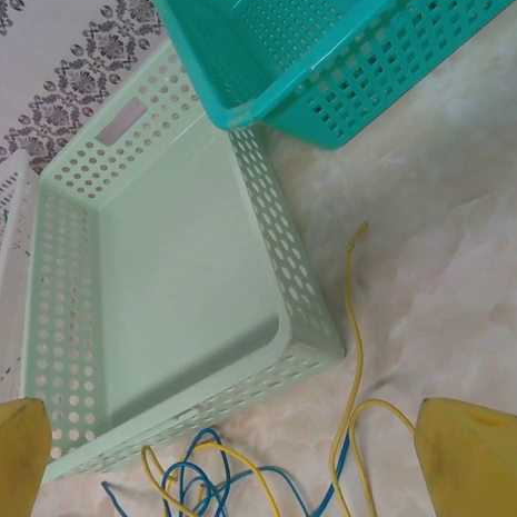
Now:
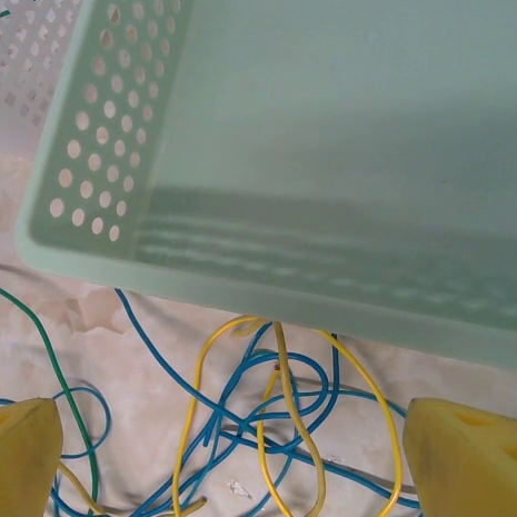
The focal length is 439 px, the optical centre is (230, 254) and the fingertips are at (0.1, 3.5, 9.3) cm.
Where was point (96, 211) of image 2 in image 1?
[68, 426]
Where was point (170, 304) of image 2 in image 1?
[140, 483]
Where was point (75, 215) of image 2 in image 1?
[54, 433]
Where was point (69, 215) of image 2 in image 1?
[51, 434]
